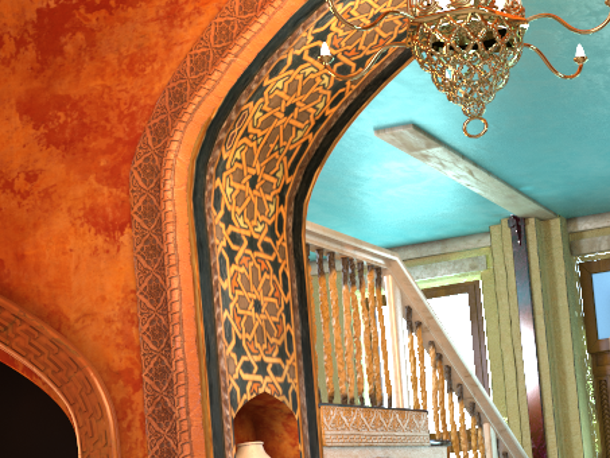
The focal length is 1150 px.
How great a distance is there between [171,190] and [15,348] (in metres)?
1.16

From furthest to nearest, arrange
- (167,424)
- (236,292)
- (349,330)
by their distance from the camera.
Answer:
(349,330)
(236,292)
(167,424)

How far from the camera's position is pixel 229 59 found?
636 centimetres

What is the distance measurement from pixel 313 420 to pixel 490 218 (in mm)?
6669

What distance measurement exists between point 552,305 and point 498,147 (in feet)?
10.0

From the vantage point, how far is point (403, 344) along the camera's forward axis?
8.52 m

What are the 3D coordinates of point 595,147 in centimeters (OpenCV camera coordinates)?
(257, -82, 1078)

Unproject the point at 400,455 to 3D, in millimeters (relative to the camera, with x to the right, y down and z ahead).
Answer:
(597, 1523, 7990)

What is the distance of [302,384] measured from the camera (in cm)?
706

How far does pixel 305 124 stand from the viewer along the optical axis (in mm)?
7105

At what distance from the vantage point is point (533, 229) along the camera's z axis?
43.1 ft

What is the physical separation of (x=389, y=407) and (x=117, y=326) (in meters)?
2.15

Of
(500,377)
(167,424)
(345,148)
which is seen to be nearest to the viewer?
(167,424)

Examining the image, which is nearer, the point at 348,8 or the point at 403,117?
the point at 348,8

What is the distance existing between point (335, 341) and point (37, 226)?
73.9 inches

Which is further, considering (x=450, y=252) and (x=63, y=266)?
(x=450, y=252)

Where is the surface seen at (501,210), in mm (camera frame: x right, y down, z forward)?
(2042, -246, 12986)

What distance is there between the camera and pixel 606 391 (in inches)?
515

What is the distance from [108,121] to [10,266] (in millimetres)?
902

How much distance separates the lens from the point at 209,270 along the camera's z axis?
6.50m

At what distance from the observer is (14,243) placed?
22.6 ft

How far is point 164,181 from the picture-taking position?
6.41m

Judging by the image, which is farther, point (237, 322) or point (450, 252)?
point (450, 252)
